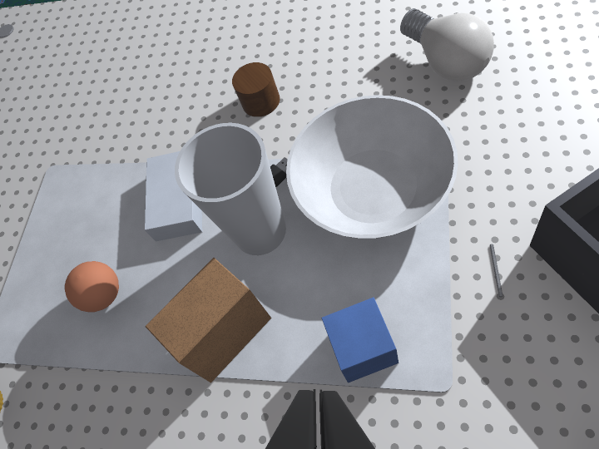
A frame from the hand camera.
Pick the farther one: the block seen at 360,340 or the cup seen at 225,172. cup
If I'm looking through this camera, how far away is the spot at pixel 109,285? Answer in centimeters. 45.0
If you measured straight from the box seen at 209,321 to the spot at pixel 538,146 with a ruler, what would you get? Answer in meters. 0.310
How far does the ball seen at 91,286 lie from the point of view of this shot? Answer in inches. 17.4
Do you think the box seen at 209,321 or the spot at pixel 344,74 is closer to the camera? box seen at 209,321
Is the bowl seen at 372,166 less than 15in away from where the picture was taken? no
